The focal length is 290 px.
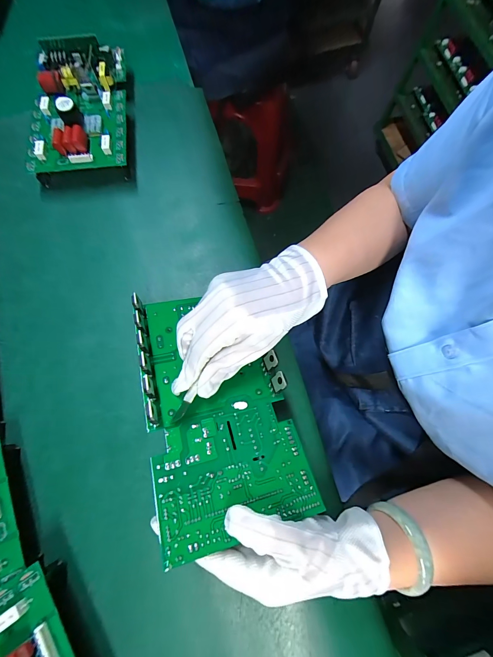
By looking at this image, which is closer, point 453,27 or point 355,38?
point 453,27

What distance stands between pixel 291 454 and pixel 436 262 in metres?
0.213

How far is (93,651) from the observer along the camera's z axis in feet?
0.828

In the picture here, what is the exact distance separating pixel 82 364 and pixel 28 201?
0.238 meters

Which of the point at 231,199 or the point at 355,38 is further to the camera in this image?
the point at 355,38

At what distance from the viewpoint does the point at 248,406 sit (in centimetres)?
27.0

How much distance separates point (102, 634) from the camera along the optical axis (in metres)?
0.256

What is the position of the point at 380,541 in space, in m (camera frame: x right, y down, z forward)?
(0.110, 0.175, 0.240)

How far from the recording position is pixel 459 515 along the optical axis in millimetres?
277

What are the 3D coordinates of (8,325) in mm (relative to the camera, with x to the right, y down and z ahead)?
(-274, -4, 336)

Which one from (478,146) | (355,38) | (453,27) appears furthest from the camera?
(355,38)

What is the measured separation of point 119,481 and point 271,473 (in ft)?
0.524

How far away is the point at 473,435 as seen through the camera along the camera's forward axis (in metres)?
0.256

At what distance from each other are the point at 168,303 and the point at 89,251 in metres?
0.139

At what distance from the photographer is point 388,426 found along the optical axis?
1.218 feet

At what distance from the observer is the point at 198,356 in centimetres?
23.4

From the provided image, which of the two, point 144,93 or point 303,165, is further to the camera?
point 303,165

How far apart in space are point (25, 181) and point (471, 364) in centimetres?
55.1

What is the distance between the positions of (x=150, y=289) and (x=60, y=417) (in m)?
0.168

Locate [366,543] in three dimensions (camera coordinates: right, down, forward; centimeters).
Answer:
(9.6, 17.3, 23.4)

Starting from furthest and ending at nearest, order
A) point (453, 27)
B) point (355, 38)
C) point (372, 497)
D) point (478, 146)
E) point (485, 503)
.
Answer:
point (355, 38) > point (453, 27) > point (372, 497) > point (485, 503) > point (478, 146)

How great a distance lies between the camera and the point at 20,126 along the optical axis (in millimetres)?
419

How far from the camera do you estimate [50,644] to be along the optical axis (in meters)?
0.223
